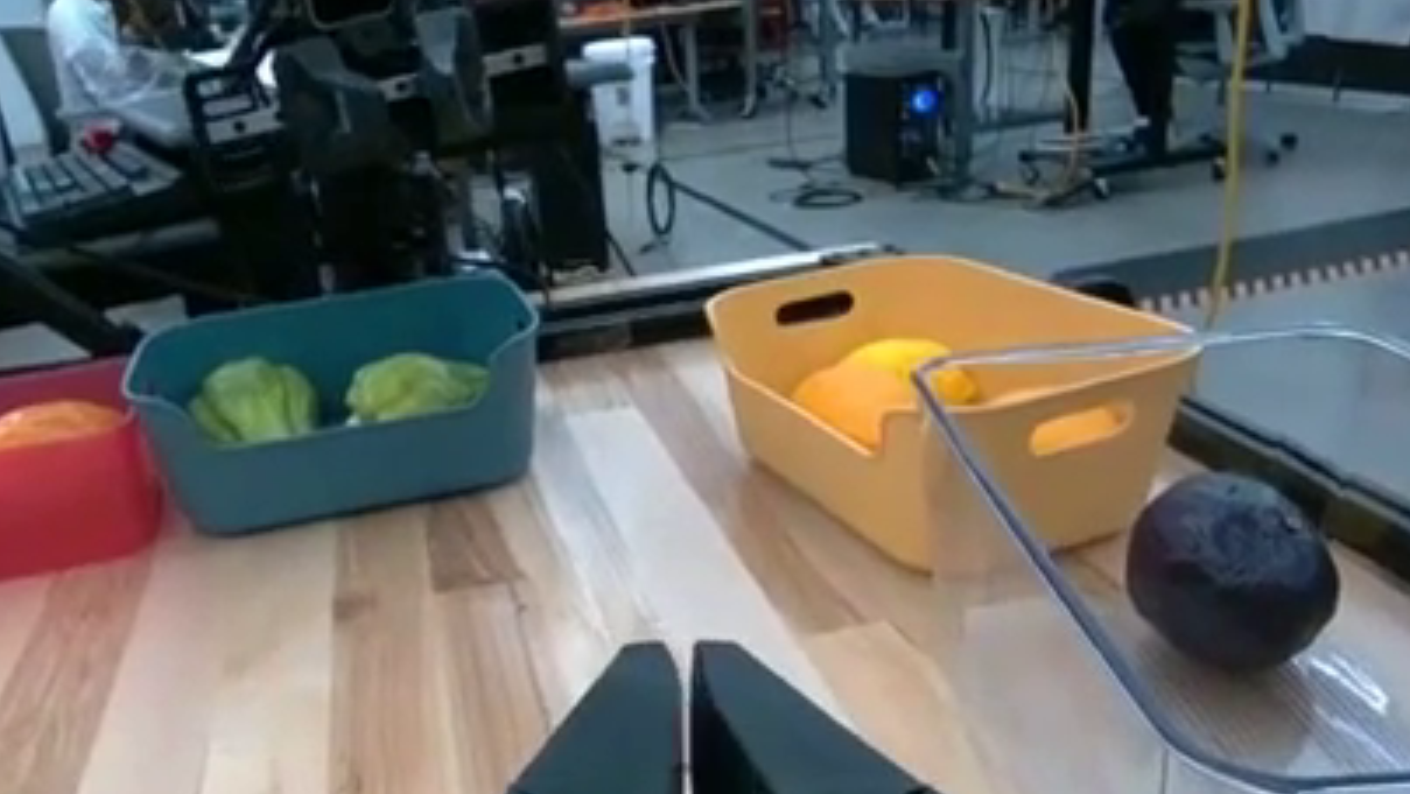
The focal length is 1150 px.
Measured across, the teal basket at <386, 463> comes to 18cm.
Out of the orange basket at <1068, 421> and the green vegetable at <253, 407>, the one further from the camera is the green vegetable.
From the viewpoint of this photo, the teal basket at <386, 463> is 56cm away.
